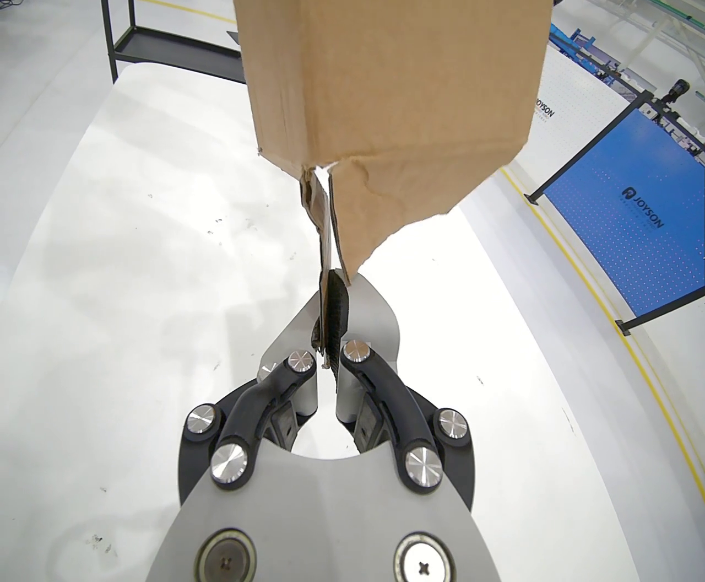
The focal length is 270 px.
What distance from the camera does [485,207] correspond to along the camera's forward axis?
6.805 ft

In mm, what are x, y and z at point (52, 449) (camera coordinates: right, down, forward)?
(-176, 102, 160)

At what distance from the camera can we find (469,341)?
0.331m

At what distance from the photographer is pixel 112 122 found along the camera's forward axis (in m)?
0.322

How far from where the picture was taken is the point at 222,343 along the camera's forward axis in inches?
9.10

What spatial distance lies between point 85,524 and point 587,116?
3470 millimetres

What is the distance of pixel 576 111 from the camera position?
6.955ft

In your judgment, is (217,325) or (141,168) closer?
(217,325)

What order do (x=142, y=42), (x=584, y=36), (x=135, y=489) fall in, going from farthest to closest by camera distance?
(x=584, y=36)
(x=142, y=42)
(x=135, y=489)

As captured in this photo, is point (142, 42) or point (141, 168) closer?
point (141, 168)

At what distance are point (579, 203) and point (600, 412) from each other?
1.781m

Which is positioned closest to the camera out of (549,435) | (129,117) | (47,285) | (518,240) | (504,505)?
(47,285)

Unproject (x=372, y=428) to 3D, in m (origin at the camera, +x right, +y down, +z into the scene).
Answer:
(0.011, 0.039, 0.074)

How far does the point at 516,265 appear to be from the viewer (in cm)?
179.2

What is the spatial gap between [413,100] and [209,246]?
0.853 feet

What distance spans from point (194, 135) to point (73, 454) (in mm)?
371

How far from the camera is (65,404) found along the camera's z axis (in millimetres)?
175

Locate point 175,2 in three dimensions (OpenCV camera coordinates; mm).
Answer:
(-1424, -2662, 2246)

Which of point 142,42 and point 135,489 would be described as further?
point 142,42

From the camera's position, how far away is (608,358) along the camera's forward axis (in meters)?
1.638

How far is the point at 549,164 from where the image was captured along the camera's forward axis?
7.763 feet

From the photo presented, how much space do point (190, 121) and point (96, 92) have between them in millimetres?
1688

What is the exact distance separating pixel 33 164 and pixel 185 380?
149.5cm
